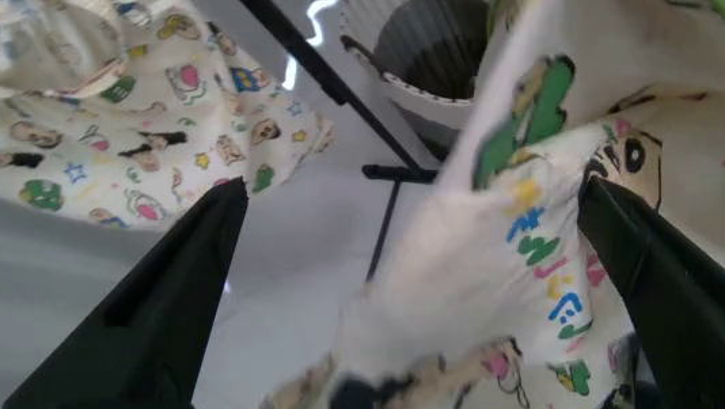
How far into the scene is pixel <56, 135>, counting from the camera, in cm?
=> About 53.3 cm
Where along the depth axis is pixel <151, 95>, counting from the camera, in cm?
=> About 52.7 cm
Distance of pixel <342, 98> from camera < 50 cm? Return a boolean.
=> False
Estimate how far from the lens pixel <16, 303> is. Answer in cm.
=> About 107.4 cm
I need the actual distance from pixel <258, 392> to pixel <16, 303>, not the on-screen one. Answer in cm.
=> About 65.1 cm
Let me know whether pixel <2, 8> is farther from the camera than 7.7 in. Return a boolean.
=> True
